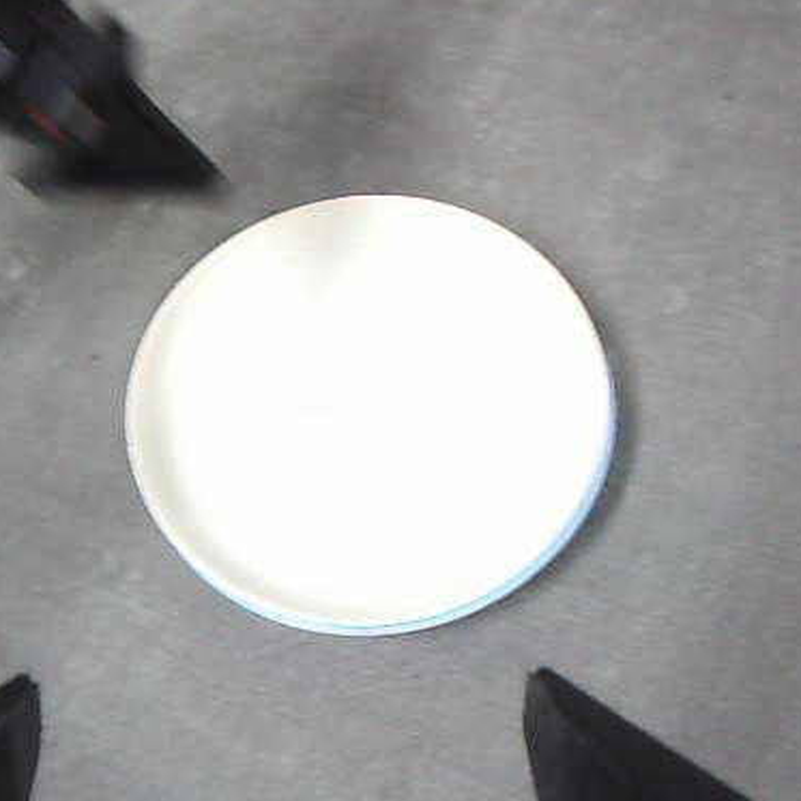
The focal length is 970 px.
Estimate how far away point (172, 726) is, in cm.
39.4
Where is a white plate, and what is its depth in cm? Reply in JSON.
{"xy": [372, 400], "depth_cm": 44.2}
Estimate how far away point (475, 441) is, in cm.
42.2
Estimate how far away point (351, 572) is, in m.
0.404
